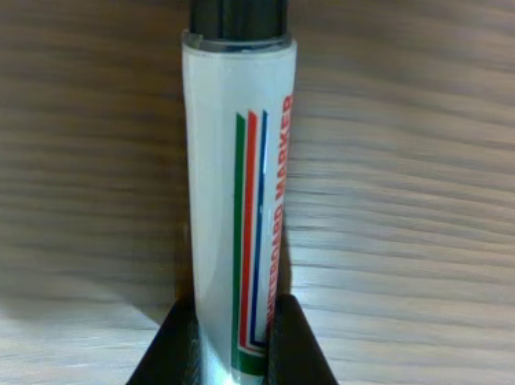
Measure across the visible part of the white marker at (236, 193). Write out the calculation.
True span ≈ 1.4 cm
Opposite edges: (190, 193), (282, 193)
Apparent span = 282 - 190 = 92 px
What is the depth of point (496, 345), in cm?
11.4
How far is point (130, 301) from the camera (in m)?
0.094
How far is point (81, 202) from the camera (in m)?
0.082
